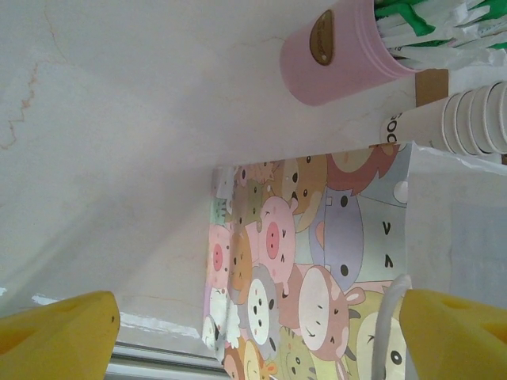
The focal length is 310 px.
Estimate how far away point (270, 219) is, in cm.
23.5
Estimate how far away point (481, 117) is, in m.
0.357
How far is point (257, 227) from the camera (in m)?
0.255
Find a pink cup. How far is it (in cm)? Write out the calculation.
Location: (335, 58)
Opposite edges: (316, 20), (359, 91)
Size in the image = sqrt((359 - 316)^2 + (91 - 20)^2) = 83 px
True size ≈ 9.1 cm
Distance from the camera = focal length * true size / size in the image = 310 * 9.1 / 83 = 34.0 cm
